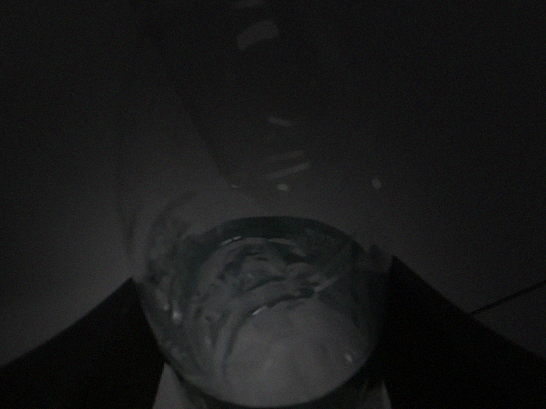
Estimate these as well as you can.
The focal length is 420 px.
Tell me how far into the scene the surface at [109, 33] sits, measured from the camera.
39.0 centimeters.
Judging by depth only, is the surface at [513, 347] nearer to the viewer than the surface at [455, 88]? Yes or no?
Yes.
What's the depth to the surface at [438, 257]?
34.7 centimeters.
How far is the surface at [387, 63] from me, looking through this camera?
36.2 centimeters.
